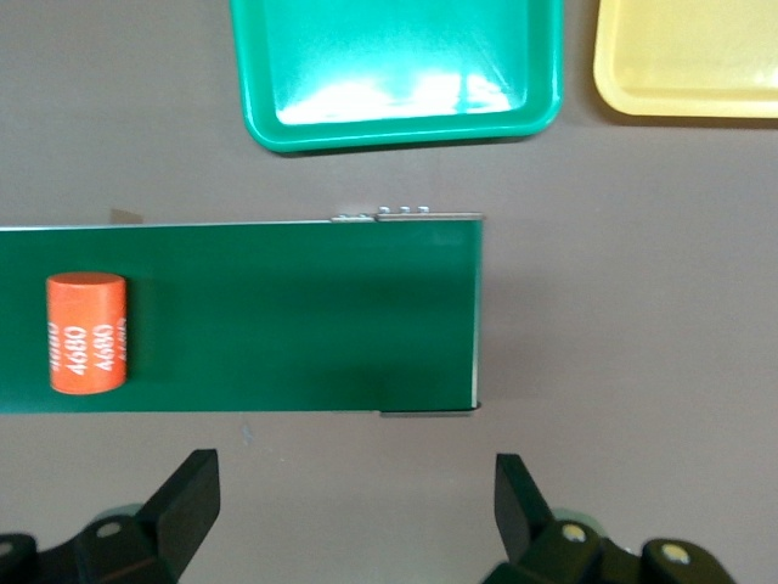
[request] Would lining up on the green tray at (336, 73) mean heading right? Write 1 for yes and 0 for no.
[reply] 0
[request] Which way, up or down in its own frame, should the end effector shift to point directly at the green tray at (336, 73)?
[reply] up
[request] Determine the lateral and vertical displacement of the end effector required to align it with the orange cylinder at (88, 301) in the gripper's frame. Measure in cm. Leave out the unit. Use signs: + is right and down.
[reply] (-20.4, -3.5)
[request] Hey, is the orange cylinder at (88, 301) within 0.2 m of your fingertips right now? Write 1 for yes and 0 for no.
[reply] 0
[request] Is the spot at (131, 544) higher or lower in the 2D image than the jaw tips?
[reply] lower
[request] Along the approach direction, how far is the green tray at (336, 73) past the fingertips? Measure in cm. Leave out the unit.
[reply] 25.0
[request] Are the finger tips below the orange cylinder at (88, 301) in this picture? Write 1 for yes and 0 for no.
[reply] 1
